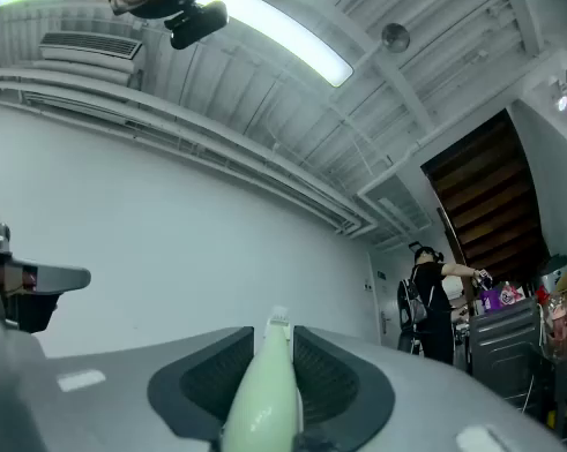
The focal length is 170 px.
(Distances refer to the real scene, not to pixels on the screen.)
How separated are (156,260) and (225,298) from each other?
0.561m

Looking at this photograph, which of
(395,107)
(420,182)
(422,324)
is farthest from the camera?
(420,182)

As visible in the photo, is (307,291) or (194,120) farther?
(307,291)

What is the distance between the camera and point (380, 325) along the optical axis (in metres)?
2.079

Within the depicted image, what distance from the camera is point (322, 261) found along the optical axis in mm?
1974

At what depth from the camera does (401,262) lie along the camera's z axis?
3.535m

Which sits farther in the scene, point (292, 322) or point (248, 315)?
point (292, 322)

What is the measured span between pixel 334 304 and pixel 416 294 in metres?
0.838

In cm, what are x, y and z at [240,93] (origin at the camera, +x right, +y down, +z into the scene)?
(-36.1, -117.5, 132.3)

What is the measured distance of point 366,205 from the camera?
2.306 m

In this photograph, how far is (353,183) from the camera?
6.928 feet

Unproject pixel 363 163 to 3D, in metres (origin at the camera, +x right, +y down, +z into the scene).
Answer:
(0.904, -0.723, 1.854)

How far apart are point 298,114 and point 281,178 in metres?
0.622

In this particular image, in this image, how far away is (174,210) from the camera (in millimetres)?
1247

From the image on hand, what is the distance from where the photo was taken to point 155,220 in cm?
111.6

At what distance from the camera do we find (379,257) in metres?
2.949

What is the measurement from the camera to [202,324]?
970 millimetres

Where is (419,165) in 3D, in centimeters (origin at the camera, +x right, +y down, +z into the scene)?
(145.2, -66.8, 156.6)

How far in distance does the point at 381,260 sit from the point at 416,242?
0.701m

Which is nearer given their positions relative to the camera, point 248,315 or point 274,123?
point 248,315

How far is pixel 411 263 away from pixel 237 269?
4040 millimetres

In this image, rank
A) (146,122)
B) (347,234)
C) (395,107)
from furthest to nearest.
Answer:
1. (347,234)
2. (395,107)
3. (146,122)

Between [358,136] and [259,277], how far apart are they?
65.26 inches
